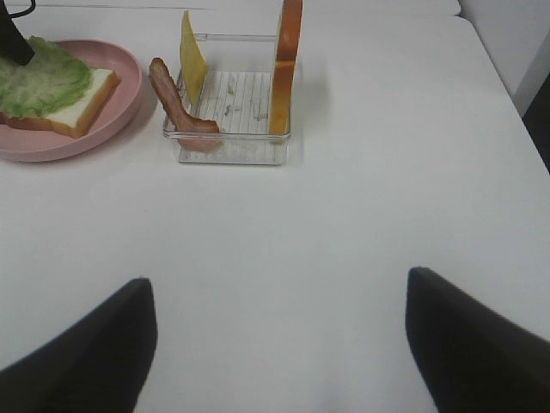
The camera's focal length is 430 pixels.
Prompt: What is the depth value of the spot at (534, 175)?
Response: around 18.4 inches

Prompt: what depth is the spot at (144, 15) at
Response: around 26.4 inches

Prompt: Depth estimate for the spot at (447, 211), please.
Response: around 17.2 inches

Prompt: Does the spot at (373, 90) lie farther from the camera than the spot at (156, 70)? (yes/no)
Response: yes

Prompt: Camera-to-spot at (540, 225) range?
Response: around 16.7 inches

